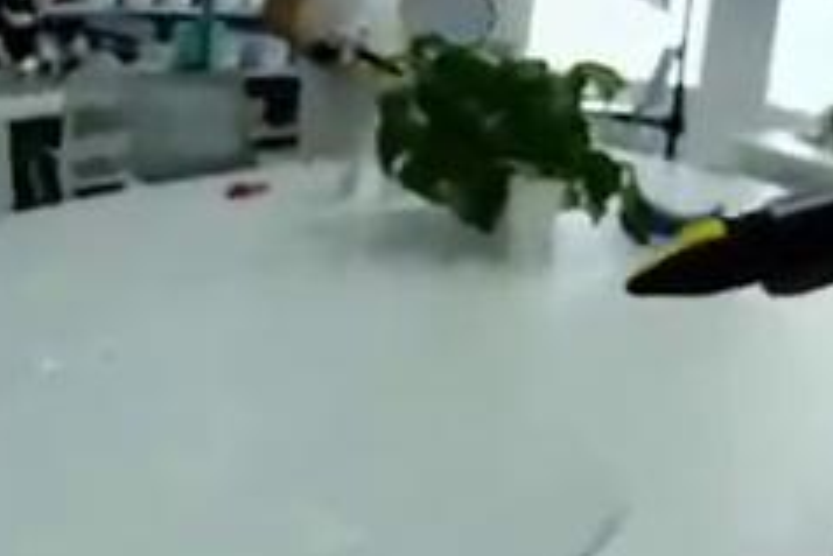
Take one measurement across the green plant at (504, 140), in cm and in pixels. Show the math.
Actual size ≈ 30.9 cm
Edge pixels: (379, 124), (611, 155)
Size in the image = √((611 − 379)² + (155 − 124)²) = 234 px
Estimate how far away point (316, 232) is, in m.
1.02
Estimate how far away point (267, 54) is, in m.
5.22
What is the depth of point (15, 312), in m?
0.67
